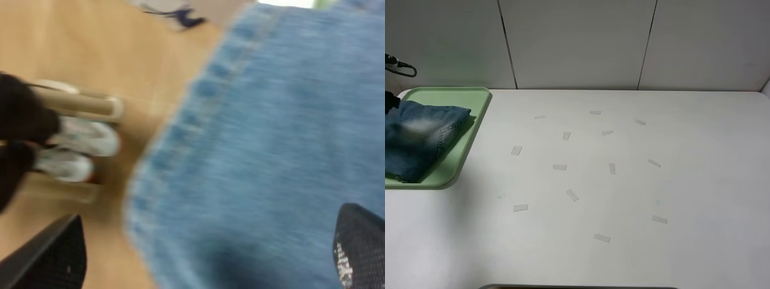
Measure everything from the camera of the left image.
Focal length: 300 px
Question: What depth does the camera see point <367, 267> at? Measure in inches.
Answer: roughly 3.4 in

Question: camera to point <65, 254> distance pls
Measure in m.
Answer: roughly 0.089 m

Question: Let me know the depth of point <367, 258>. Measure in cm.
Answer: roughly 8.5 cm

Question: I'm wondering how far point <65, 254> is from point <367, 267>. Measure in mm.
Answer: roughly 88 mm

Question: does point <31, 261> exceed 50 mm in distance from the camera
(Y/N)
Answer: Y

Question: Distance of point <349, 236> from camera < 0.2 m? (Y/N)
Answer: Y

